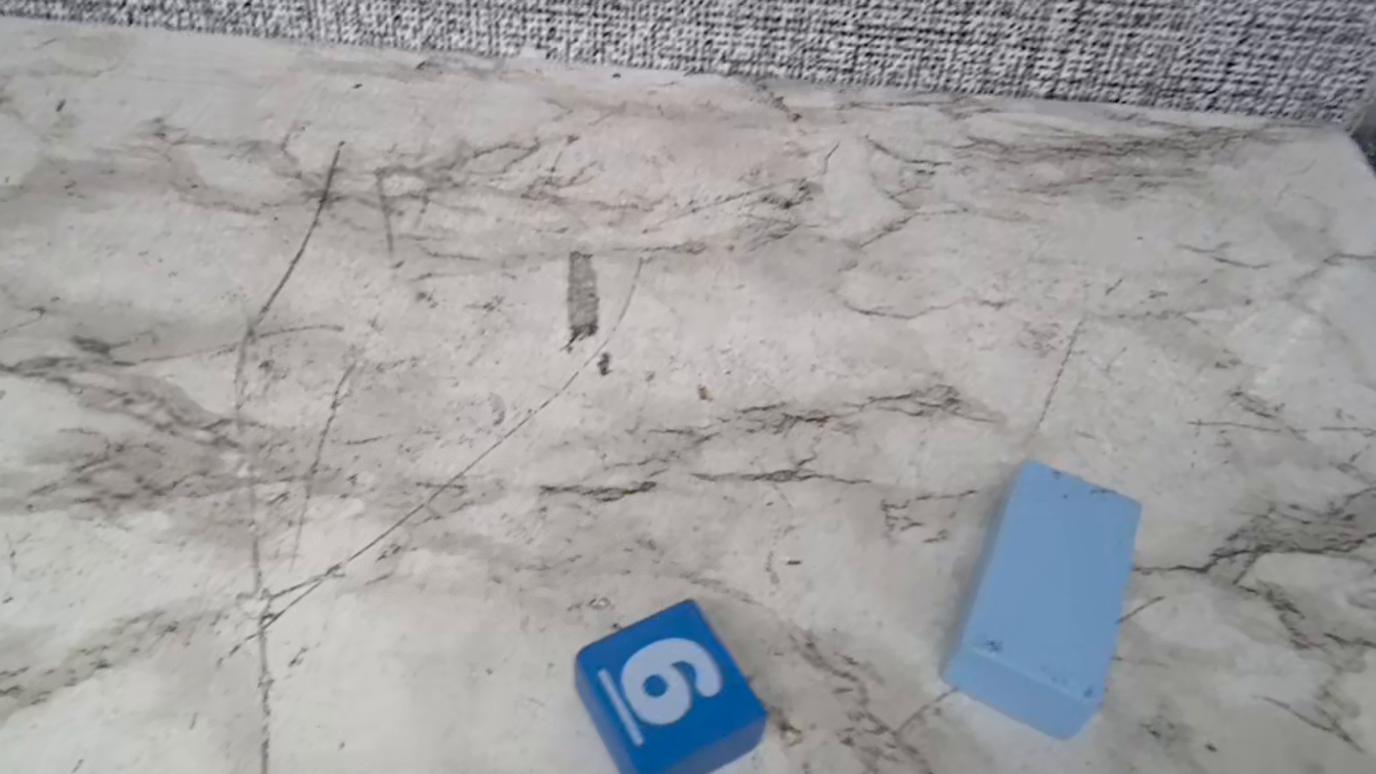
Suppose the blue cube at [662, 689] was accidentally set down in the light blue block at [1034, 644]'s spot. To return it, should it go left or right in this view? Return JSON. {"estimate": "left"}
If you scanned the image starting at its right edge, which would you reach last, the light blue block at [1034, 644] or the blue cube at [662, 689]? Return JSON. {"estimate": "the blue cube"}
